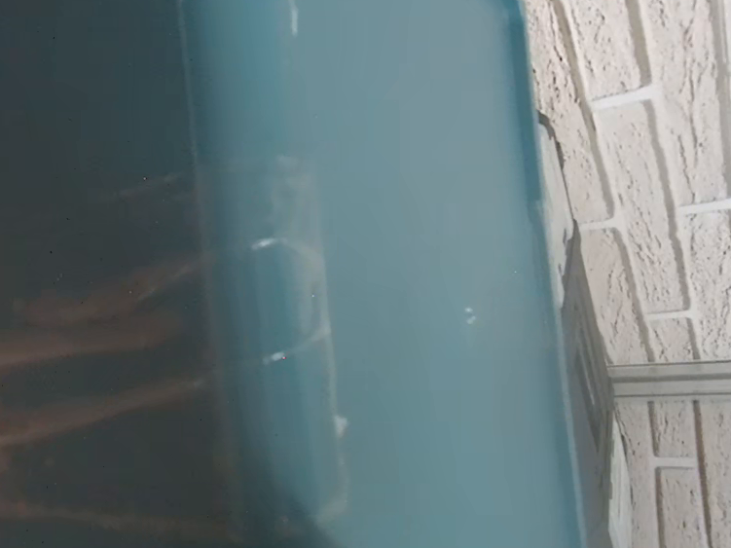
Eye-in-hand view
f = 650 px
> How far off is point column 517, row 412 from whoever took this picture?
approximately 215 millimetres
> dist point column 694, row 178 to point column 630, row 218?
approximately 72 millimetres
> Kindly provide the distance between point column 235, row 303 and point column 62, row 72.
approximately 46 millimetres
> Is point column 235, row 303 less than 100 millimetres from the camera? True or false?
true
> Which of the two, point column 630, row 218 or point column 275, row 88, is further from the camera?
point column 630, row 218
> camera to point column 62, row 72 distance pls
approximately 93 millimetres
